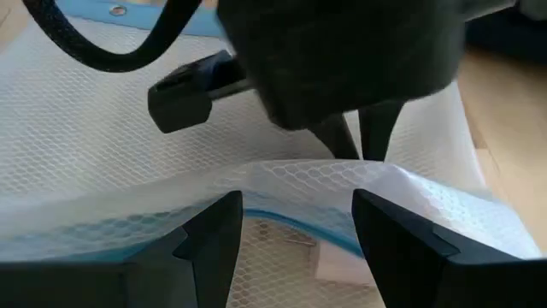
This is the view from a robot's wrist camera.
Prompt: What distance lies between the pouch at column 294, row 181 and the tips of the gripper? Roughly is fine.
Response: Approximately 3 cm.

